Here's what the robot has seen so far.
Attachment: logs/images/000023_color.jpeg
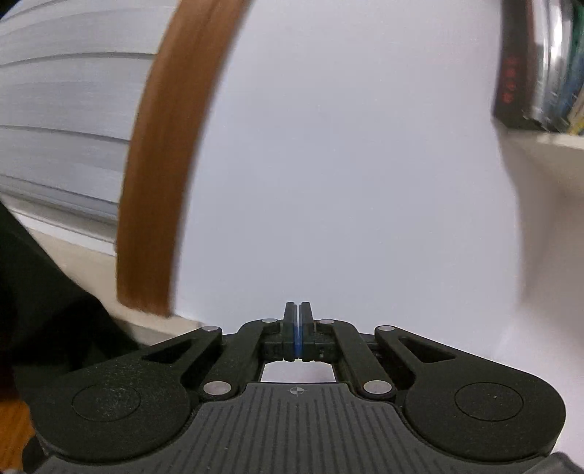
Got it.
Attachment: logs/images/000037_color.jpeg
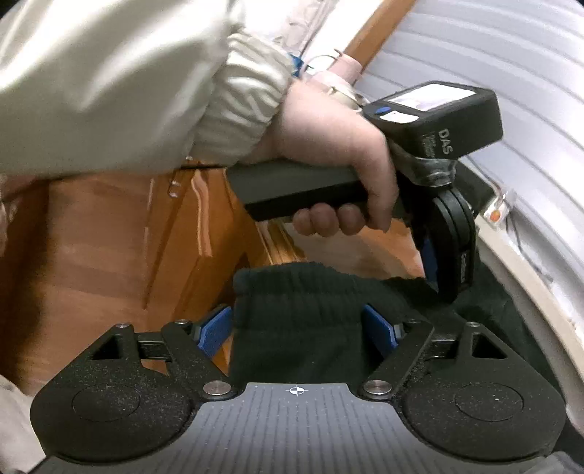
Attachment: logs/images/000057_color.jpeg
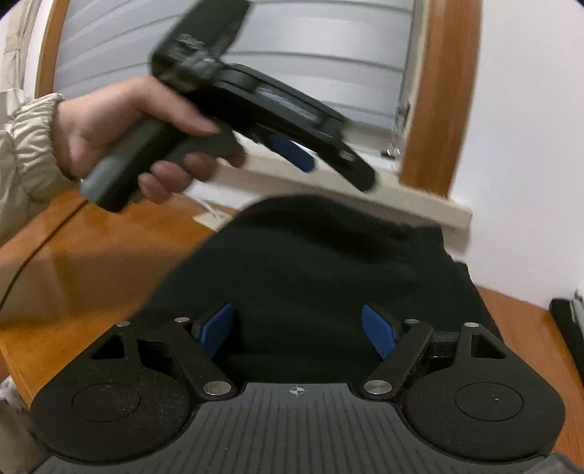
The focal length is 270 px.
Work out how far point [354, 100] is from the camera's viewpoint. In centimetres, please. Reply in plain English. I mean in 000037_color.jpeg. Along the camera's viewing axis, point [354, 100] is 59.8 cm out.
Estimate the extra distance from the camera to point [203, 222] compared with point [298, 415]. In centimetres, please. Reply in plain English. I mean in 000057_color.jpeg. Along the optical axis, point [203, 222] is offset behind point [298, 415] by 36.8 cm.
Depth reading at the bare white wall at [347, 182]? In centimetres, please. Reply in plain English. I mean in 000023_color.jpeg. From the lens, the bare white wall at [347, 182] is about 21.4 cm away.
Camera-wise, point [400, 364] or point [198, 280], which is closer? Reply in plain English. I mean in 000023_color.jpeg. Measured from the camera, the closer of point [400, 364] and point [198, 280] is point [400, 364].
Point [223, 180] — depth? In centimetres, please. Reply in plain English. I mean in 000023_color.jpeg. The distance from the camera to point [223, 180] is 19.2 cm.
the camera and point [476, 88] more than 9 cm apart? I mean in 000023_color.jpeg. Yes
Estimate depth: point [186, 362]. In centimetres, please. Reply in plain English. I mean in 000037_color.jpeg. From the lens, point [186, 362] is about 6.7 cm away.
